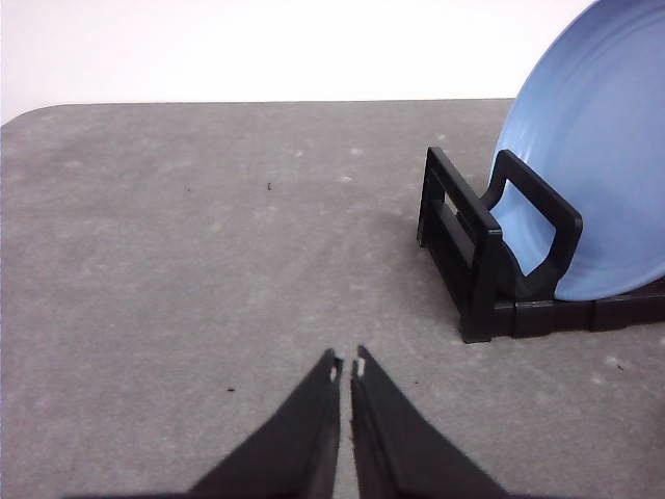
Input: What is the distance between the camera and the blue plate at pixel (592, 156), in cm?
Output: 32.1 centimetres.
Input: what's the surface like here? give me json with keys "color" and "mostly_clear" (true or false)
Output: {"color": "grey-brown", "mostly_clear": true}
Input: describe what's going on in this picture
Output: a light blue plate is standing in a black rack on the right side of a grey-brown surface. the rest of the surface is mostly bare, with a few small specks on it. the dark tips of a gripper poke in from the bottom, and there's a pale wall behind.
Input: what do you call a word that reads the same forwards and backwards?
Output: a palindrome
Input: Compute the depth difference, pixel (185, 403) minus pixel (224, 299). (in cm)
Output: -7.1 centimetres.
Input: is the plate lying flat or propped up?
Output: propped up on its edge
